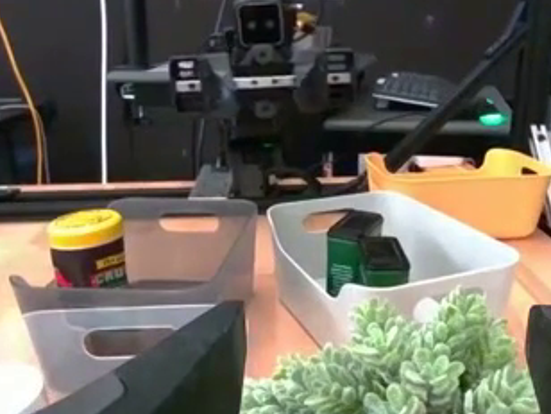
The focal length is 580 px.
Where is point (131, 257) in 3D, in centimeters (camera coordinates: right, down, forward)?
(-13.6, 4.8, 56.3)

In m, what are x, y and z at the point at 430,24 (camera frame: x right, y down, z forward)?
(0.711, -0.833, 2.634)

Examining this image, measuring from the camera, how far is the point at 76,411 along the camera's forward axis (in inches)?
2.56

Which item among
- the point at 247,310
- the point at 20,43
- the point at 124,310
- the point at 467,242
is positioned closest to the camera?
the point at 124,310

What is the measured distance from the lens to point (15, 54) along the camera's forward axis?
2.80 meters

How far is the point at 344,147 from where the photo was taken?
3.585ft

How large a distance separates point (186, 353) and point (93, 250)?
32.8 cm

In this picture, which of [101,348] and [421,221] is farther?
[421,221]

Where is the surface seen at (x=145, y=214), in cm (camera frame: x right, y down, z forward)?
(-12.0, 0.7, 55.3)

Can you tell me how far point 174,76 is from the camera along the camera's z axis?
0.58 m

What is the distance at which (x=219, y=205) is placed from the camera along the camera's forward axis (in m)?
0.54

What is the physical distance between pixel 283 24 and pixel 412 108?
0.61 m

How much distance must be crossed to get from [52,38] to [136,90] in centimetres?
181.1

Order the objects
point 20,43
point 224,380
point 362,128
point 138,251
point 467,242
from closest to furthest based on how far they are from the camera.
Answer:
point 224,380 < point 467,242 < point 138,251 < point 362,128 < point 20,43

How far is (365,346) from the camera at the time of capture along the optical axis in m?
0.21

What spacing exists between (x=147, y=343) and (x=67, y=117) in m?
2.57

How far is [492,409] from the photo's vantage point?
157 millimetres

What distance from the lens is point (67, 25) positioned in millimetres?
2702

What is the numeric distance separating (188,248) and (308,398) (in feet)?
1.27

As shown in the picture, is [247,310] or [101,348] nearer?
[101,348]

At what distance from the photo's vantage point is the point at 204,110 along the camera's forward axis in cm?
58.2

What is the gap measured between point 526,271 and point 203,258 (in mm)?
325

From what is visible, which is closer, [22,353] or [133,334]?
[133,334]
